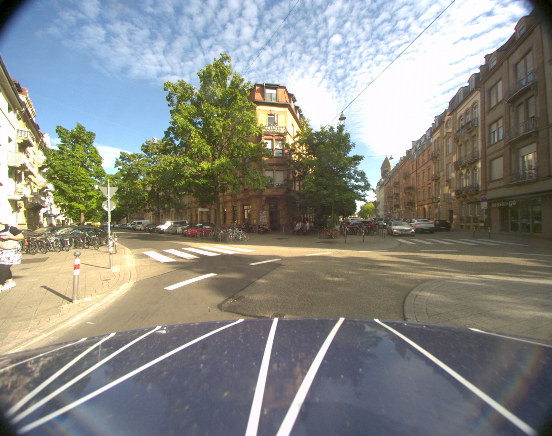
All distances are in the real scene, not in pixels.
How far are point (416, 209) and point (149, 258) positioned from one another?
4854 centimetres

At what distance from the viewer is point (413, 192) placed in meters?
41.8

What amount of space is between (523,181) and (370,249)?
14.9 metres

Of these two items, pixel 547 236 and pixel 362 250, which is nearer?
pixel 362 250

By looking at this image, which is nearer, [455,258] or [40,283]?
[40,283]

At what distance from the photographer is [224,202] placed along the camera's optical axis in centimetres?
2897

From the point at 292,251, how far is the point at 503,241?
46.8ft

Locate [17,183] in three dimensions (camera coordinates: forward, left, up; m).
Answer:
(20.37, 26.91, 3.59)

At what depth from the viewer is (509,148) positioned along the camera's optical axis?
54.9 feet

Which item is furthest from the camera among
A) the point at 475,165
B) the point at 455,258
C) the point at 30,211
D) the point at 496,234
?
the point at 30,211

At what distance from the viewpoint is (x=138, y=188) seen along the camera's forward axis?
121ft

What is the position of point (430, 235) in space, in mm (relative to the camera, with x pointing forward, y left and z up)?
(18902, -14982, -1662)

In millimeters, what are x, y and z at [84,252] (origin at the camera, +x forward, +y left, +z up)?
(11528, 11302, -2035)

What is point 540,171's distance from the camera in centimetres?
1396

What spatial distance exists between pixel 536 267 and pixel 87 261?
16.9m

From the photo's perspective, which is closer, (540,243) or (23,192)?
(540,243)

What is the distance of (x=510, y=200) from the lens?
1662 centimetres

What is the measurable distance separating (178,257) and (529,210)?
81.3 feet

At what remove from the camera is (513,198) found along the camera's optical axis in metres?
15.7

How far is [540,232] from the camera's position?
13.9 m

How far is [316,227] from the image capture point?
23.1 metres

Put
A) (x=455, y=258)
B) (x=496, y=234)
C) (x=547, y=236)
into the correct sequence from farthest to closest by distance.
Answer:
(x=496, y=234)
(x=547, y=236)
(x=455, y=258)

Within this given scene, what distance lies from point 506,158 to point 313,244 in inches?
764
